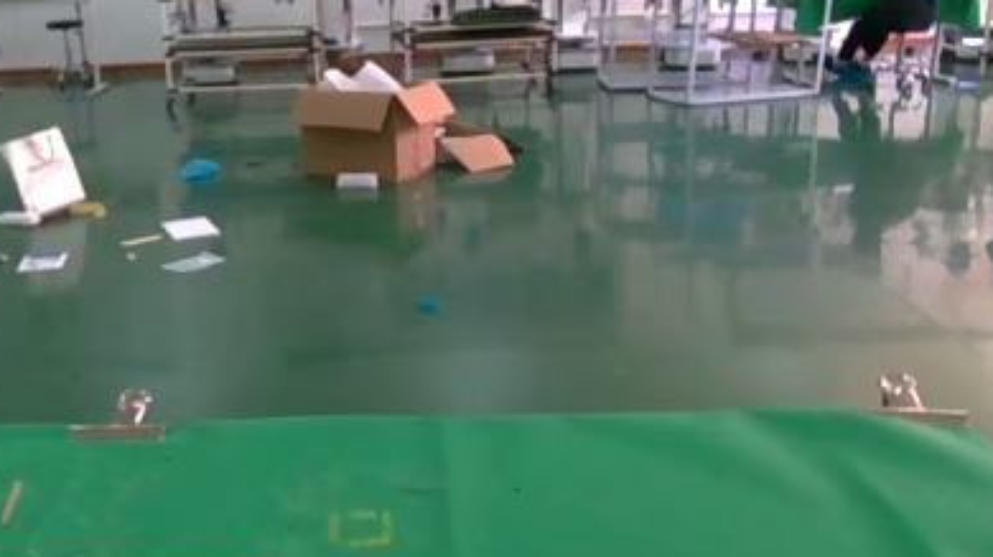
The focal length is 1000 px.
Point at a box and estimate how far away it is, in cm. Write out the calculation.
Location: (355, 130)
Opposite edges: (301, 133), (434, 133)
Span in the image = 434 - 301 = 133 px
Physical span: about 58.7 cm
Distance from the camera = focal length * physical span / span in the image = 1000 * 58.7 / 133 = 441.4 cm
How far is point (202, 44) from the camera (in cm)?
663.6
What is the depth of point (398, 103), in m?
4.22
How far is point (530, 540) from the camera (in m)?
0.61
